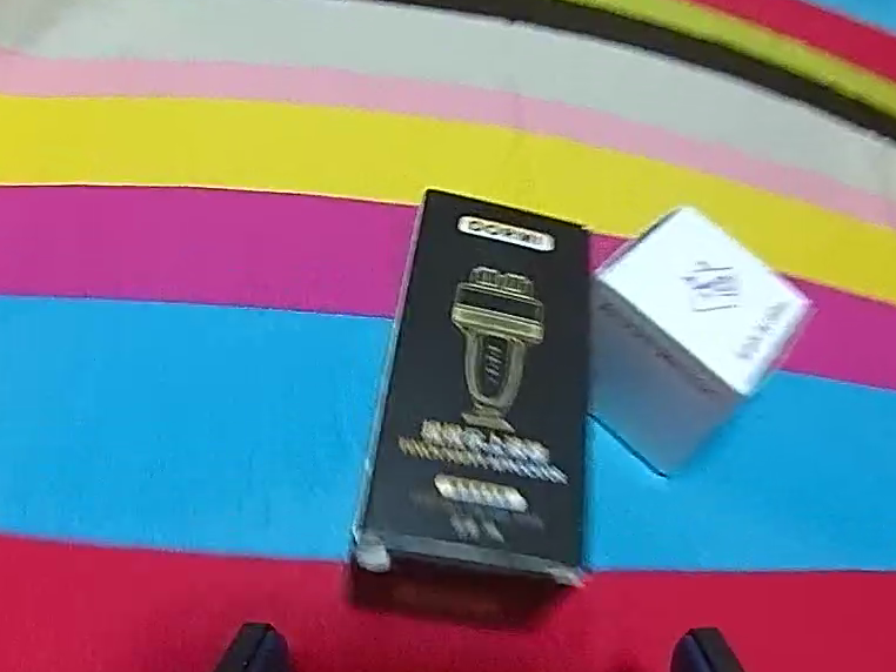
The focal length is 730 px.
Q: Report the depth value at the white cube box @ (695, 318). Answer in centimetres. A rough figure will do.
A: 15
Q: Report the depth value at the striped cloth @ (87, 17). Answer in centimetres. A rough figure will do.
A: 21
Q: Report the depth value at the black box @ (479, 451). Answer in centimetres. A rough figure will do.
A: 12
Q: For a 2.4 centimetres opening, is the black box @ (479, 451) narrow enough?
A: No
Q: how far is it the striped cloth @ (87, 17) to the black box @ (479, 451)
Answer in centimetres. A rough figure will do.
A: 24
